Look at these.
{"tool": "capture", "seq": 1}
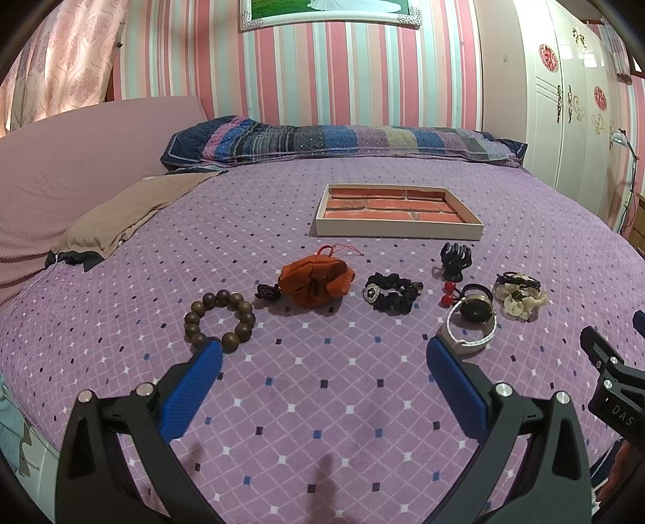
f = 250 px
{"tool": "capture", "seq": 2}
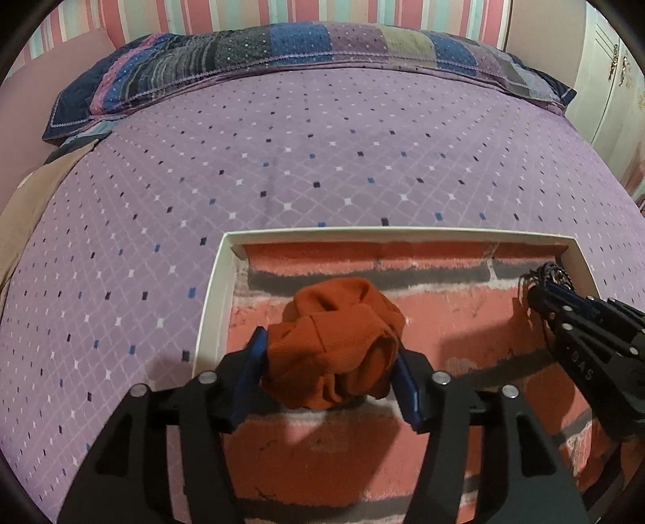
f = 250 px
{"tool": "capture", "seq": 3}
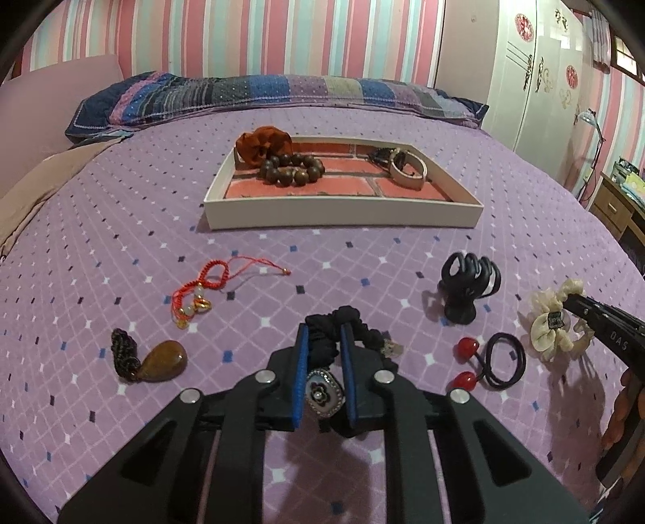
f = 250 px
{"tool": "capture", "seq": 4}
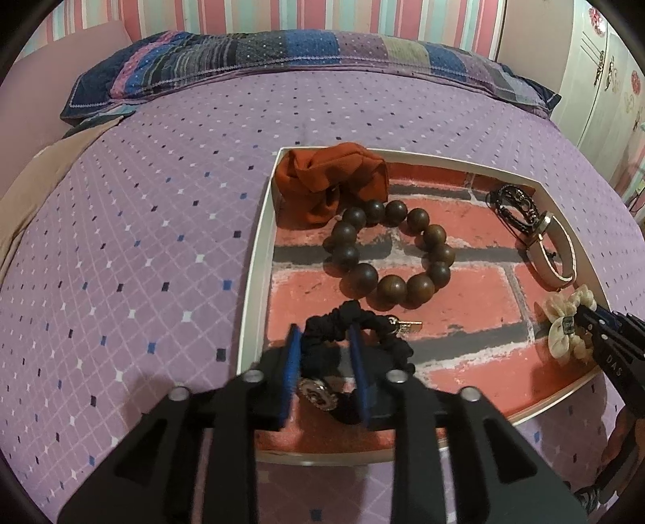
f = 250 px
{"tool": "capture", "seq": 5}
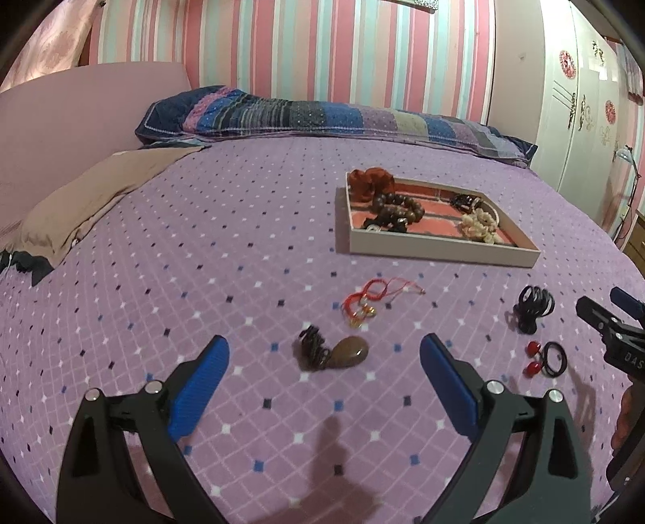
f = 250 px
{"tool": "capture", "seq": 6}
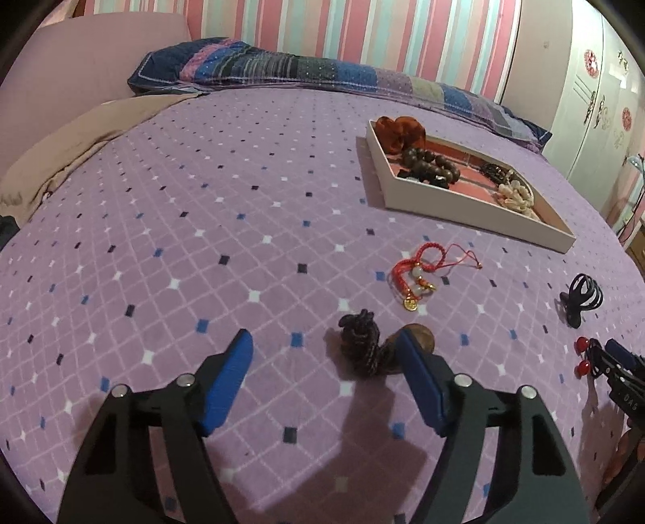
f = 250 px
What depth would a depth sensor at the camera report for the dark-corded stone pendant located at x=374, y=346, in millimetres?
Approx. 116 millimeters
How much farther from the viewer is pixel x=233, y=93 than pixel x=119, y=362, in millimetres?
Approx. 573 millimeters
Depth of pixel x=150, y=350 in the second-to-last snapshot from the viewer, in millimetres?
Approx. 183 millimeters
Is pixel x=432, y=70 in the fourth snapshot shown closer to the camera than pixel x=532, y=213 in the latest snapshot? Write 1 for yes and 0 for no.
0
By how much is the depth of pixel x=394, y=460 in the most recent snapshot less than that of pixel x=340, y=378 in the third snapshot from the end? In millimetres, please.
44 millimeters
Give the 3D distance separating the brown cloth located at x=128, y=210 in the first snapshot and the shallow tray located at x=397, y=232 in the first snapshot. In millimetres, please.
Approx. 811 millimeters
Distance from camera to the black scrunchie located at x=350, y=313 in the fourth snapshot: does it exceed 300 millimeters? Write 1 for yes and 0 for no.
0
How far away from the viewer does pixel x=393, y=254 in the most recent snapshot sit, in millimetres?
Approx. 191 millimeters
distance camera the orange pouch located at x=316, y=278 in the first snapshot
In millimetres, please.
Approx. 286 millimeters
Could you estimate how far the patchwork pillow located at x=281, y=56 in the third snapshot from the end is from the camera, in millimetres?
Approx. 567 millimeters
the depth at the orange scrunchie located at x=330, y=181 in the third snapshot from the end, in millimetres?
Approx. 166 millimeters
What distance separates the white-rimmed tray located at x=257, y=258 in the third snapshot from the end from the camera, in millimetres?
Approx. 148 millimeters
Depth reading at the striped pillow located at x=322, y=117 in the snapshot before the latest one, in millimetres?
Approx. 981 millimeters
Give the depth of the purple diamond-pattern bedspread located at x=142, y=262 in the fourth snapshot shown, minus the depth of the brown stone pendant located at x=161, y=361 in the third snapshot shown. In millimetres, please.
55 millimeters
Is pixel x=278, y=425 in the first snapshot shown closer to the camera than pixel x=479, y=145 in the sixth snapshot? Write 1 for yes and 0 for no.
1
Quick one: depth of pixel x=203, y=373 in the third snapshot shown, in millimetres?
Approx. 134 millimeters
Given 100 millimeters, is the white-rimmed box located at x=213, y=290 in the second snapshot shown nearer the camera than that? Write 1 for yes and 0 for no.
0
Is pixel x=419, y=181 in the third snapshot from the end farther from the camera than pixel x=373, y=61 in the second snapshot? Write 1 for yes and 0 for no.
0
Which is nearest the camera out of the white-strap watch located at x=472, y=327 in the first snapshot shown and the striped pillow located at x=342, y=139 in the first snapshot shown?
The white-strap watch
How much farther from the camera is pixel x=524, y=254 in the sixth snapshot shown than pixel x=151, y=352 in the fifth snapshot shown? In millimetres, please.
46 millimeters
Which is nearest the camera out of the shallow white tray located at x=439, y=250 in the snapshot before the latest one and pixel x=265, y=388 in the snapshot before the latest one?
Pixel x=265, y=388 in the snapshot before the latest one
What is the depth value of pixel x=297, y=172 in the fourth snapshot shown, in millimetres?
Approx. 163 millimeters
